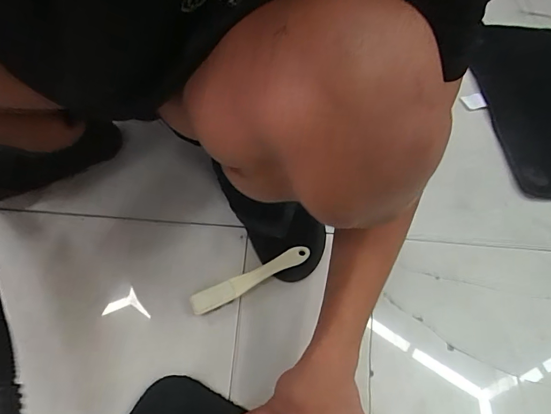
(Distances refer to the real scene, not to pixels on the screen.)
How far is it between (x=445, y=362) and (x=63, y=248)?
0.53m

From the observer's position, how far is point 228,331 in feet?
1.70

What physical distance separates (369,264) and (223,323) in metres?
0.22

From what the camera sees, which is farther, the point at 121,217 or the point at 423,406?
the point at 121,217

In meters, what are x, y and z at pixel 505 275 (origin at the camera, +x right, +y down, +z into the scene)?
(0.341, 0.102, 0.611)

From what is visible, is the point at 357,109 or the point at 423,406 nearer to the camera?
the point at 357,109

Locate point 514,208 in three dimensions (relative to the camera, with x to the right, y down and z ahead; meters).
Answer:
(0.393, 0.003, 0.677)

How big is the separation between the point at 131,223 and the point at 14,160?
0.22 m

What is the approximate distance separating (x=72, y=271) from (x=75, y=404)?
17.6cm

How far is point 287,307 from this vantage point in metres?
0.55

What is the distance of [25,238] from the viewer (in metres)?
0.57

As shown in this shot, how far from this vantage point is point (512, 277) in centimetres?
61.1

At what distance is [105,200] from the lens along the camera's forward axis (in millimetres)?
623

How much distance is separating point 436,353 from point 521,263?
0.22 metres

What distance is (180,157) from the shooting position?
68.2 cm

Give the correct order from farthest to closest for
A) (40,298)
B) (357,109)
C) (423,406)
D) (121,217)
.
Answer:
(121,217), (40,298), (423,406), (357,109)

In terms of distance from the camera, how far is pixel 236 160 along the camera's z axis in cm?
27.2

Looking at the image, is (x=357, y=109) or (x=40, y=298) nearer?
(x=357, y=109)

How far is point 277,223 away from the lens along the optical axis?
0.57 metres

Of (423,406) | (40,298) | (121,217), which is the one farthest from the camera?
(121,217)

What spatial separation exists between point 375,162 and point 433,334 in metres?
0.41

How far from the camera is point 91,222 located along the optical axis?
1.984 feet

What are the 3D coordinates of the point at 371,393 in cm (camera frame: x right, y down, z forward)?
(11.3, 22.1, 48.8)
